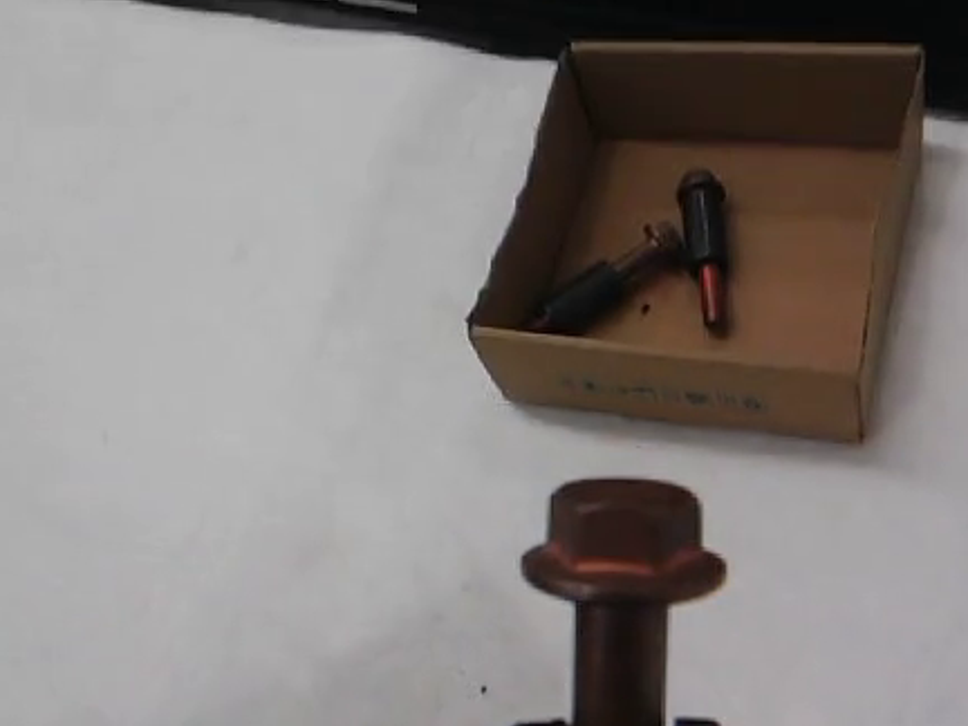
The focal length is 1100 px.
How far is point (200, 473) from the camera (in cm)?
47.6
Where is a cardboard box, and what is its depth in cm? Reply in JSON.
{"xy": [668, 393], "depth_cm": 42.2}
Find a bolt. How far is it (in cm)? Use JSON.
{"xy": [621, 543], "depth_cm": 10.0}
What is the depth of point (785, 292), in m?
0.45
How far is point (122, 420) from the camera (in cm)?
49.8
